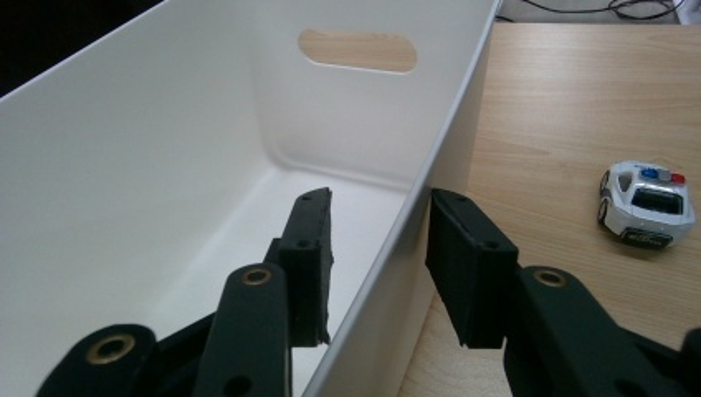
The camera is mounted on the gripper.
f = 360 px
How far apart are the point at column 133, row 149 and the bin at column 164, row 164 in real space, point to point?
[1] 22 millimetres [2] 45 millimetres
1
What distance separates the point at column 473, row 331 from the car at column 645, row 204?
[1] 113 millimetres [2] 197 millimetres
2
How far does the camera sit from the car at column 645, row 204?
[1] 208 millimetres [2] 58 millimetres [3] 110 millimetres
1
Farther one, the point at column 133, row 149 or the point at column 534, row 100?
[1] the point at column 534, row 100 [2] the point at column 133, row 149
1
